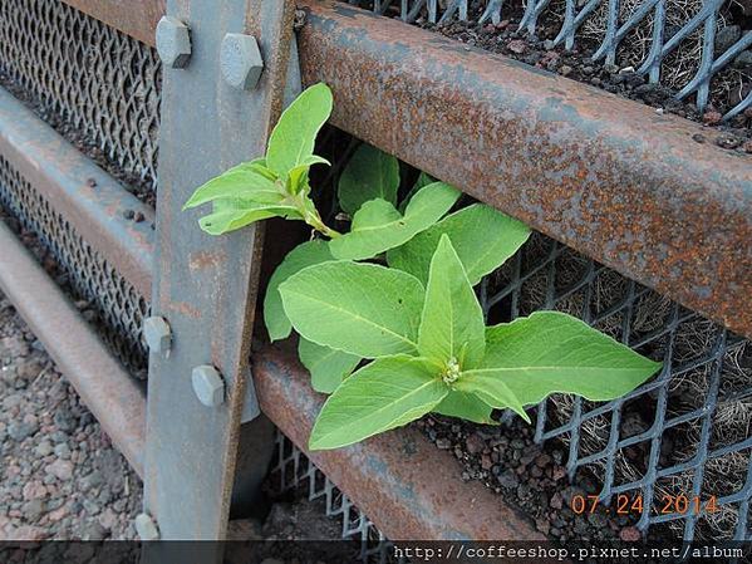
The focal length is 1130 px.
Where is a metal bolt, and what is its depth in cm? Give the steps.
Position in the image: (241, 60)
Opposite edges: (236, 34), (246, 89)
Size in the image = sqrt((246 - 236)^2 + (89 - 34)^2) = 56 px
Physical size: about 3.2 cm
Distance from the camera = focal length * physical size / size in the image = 1130 * 3.2 / 56 = 64.6 cm
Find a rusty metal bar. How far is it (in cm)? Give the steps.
Position in the image: (387, 469)
Opposite edges: (254, 378), (542, 539)
Size in the image = sqrt((542 - 254)^2 + (539 - 378)^2) = 330 px
Physical size: about 19.9 cm
Distance from the camera = focal length * physical size / size in the image = 1130 * 19.9 / 330 = 68.1 cm
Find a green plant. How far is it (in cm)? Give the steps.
Position in the image: (404, 295)
Opposite edges: (227, 171), (615, 397)
Size in the image = sqrt((615 - 227)^2 + (397 - 171)^2) = 449 px
Physical size: about 24.2 cm
Distance from the camera = focal length * physical size / size in the image = 1130 * 24.2 / 449 = 60.9 cm
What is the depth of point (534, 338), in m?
0.589
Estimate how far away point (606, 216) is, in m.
0.530
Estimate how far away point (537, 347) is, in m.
0.588
